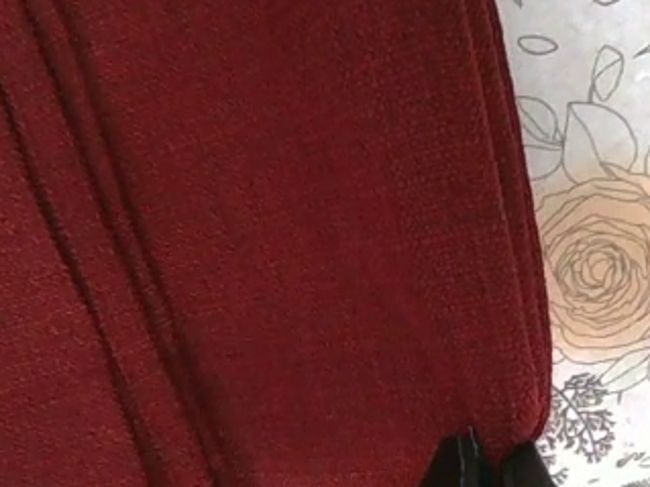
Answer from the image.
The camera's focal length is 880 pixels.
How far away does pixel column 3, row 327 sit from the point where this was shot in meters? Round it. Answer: 0.18 m
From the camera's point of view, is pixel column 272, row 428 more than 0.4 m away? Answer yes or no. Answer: no
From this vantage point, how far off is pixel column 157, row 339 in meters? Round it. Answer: 0.18 m
